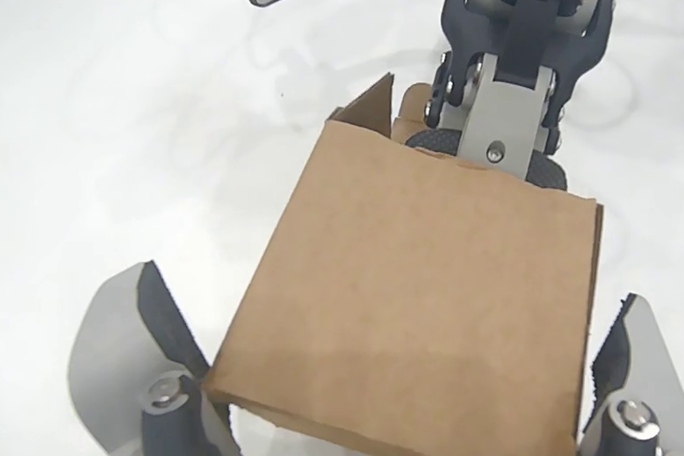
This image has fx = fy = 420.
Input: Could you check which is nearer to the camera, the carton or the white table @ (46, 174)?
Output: the carton
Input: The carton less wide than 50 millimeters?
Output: no
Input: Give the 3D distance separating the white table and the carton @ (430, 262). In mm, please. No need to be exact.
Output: 208 millimeters
